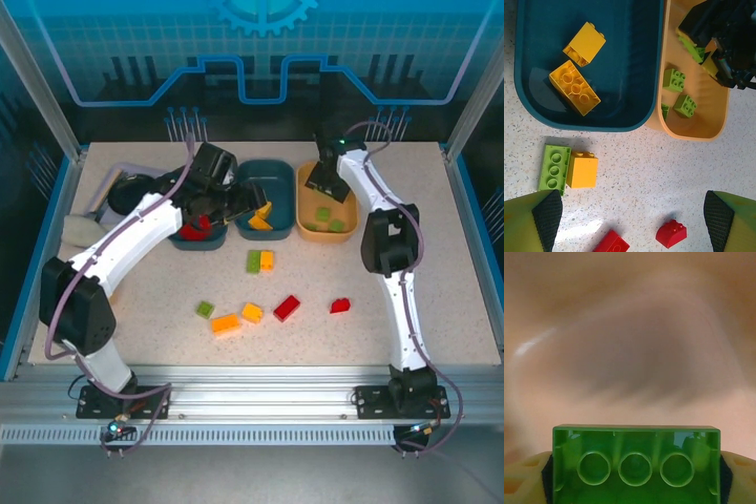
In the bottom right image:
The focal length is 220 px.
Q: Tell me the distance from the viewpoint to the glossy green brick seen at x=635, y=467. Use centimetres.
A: 8.2 cm
